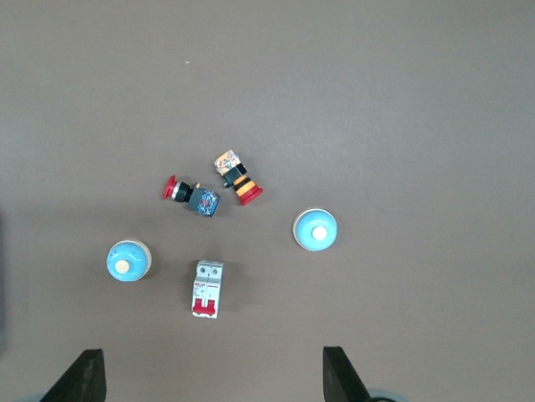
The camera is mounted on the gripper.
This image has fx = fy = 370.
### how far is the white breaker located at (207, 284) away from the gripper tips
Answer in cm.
35.0 centimeters

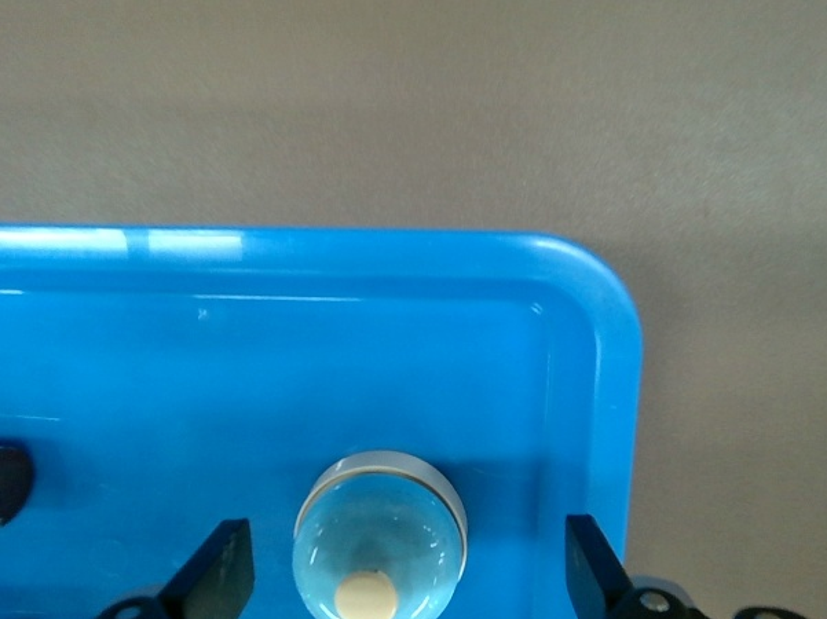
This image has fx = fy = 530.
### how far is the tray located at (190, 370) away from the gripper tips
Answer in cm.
10.1 centimeters

